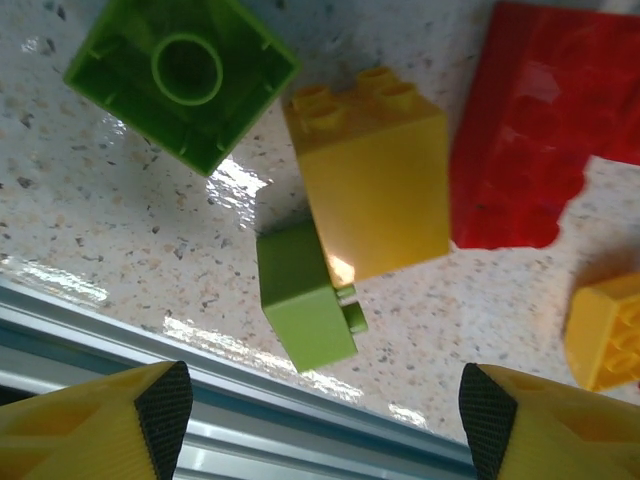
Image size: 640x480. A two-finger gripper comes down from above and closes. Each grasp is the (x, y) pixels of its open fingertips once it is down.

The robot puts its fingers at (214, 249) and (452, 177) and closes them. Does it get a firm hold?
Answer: Yes

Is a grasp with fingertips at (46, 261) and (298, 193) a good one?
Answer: No

